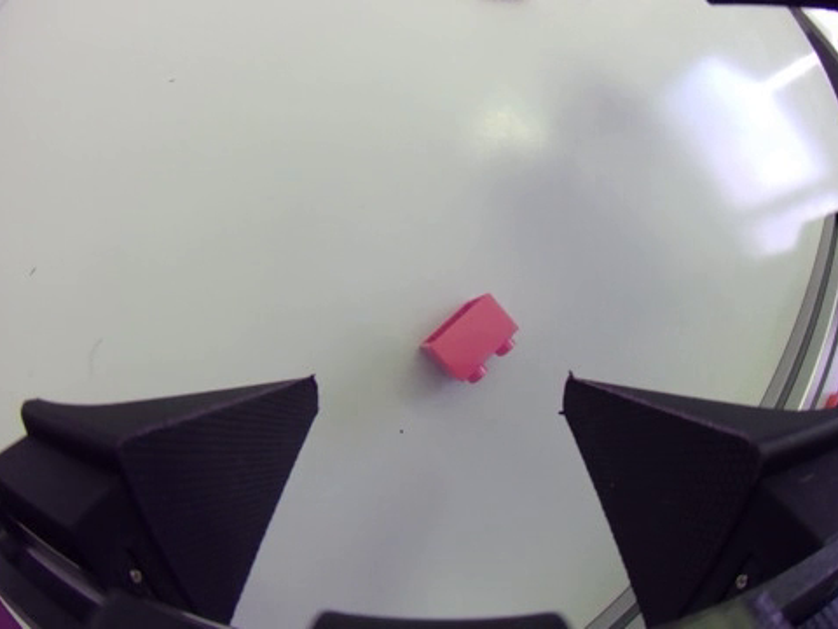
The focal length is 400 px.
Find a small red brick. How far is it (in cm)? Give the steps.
Position in the image: (472, 338)
Endpoints: (441, 369), (504, 310)
Apparent size = sqrt((504 - 441)^2 + (369 - 310)^2) = 86 px
Physical size: about 3.4 cm
Distance from the camera = focal length * physical size / apparent size = 400 * 3.4 / 86 = 15.8 cm
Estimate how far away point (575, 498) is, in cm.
17.7
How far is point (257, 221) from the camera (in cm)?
17.3
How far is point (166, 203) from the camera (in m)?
0.17
